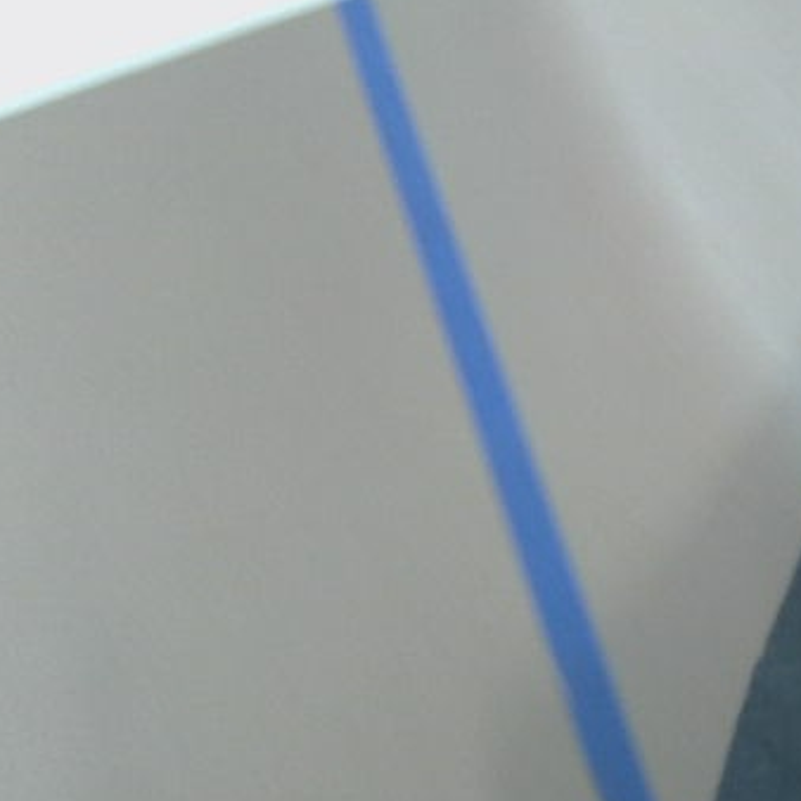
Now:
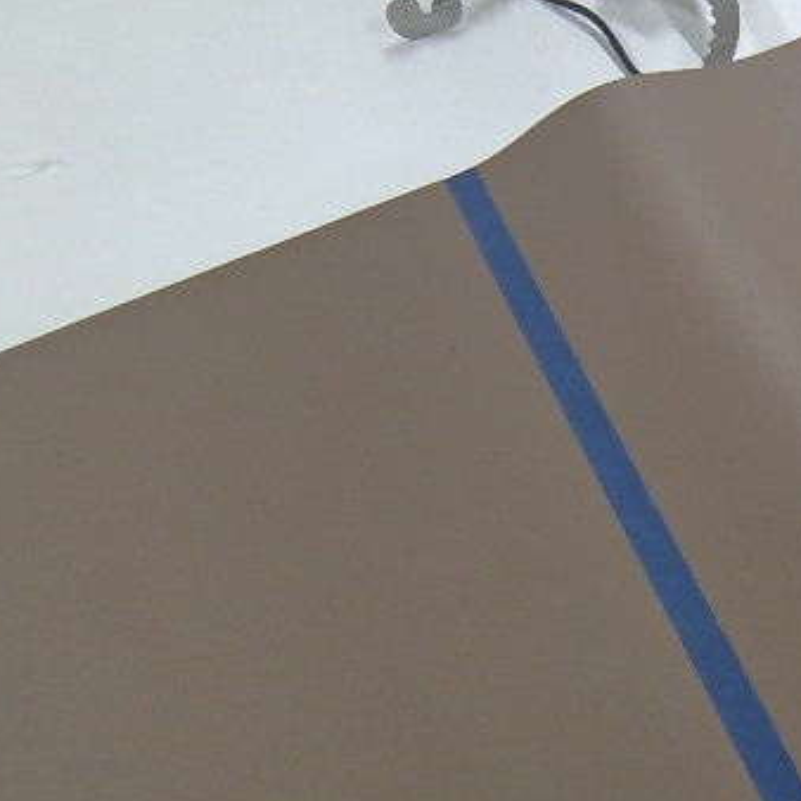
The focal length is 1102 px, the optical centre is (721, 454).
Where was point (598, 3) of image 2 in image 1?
out of view
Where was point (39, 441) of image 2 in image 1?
out of view
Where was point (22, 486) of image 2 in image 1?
out of view
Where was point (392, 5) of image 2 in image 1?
out of view
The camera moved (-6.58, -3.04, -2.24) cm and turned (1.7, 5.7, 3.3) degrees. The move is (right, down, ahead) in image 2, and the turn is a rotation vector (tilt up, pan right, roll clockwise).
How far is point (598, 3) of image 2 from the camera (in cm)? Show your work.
In image 1: out of view, so can't triangulate
Depth ≈ 51.9 cm
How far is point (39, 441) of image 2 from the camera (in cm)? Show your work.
In image 1: out of view, so can't triangulate
Depth ≈ 29.5 cm
